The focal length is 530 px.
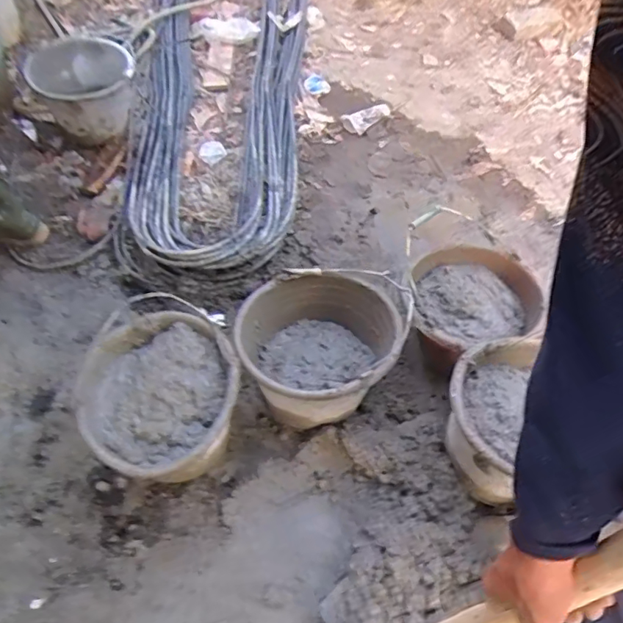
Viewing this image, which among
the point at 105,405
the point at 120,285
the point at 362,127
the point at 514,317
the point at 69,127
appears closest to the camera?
the point at 105,405

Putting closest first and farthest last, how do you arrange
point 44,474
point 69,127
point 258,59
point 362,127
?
1. point 44,474
2. point 69,127
3. point 362,127
4. point 258,59

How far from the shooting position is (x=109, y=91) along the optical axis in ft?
4.737

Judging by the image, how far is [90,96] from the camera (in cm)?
140.9

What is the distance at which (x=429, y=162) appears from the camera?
1583 millimetres

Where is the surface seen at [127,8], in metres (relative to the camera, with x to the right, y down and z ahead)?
(-0.729, -1.201, 2.097)

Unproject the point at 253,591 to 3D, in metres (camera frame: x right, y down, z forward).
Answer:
(-0.095, 0.456, 0.861)

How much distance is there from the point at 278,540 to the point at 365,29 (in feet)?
6.169

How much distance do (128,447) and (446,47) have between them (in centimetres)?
183.0

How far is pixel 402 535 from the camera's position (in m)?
0.857

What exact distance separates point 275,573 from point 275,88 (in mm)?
1428

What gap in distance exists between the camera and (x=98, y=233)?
1.340 metres

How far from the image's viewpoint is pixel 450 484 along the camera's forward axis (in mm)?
950

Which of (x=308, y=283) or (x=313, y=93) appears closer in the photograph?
(x=308, y=283)

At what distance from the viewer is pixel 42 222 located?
1.318 m

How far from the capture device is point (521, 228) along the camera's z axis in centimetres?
140.1

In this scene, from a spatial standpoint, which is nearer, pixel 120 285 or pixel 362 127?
pixel 120 285

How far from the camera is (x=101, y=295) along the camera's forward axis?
122.6cm

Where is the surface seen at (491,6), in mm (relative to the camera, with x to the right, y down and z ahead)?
(736, -1242, 2160)

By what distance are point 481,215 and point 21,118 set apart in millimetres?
1367

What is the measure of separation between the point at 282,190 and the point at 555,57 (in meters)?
1.252

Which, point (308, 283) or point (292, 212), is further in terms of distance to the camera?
point (292, 212)

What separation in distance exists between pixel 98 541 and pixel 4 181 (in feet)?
3.402
